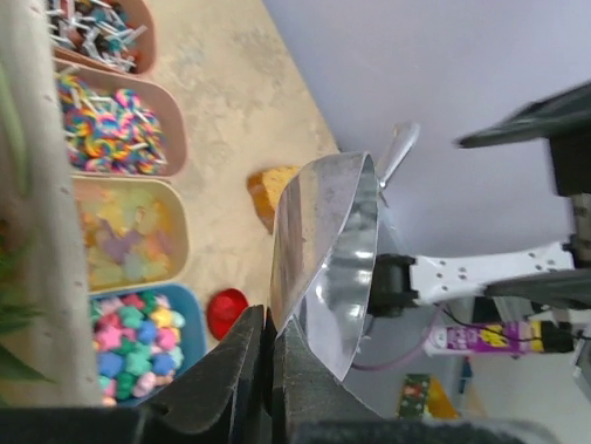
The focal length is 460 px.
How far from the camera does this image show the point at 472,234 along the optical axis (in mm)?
924

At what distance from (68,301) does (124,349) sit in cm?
20.1

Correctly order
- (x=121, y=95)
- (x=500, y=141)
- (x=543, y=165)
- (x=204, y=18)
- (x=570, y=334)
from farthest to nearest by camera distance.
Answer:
(x=570, y=334) > (x=543, y=165) > (x=204, y=18) > (x=121, y=95) > (x=500, y=141)

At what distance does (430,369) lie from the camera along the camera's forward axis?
39.08 inches

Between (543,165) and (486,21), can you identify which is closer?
(486,21)

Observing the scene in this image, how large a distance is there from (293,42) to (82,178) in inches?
20.99

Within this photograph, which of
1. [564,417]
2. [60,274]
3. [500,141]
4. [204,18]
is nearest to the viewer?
[60,274]

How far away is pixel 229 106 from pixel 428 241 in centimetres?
55.1

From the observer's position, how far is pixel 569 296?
0.789 ft

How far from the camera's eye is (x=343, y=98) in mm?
842

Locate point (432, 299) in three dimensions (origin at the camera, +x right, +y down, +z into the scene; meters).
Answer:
(0.184, 0.104, 0.607)

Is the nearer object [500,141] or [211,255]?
[500,141]

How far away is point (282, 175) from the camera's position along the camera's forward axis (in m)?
0.651

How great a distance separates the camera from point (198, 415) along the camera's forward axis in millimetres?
65

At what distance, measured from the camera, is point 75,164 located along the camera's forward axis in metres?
0.405

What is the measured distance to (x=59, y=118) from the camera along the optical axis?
23.2 centimetres

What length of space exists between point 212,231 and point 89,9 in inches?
10.36

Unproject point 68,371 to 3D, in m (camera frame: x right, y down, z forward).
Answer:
(-0.111, 0.073, 0.219)

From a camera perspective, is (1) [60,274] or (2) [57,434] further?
(1) [60,274]

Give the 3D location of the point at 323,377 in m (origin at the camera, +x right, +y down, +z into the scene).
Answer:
(0.005, 0.029, 0.085)

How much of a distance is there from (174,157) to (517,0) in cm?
52.9

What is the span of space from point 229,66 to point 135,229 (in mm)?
299

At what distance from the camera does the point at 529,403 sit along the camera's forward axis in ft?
8.123
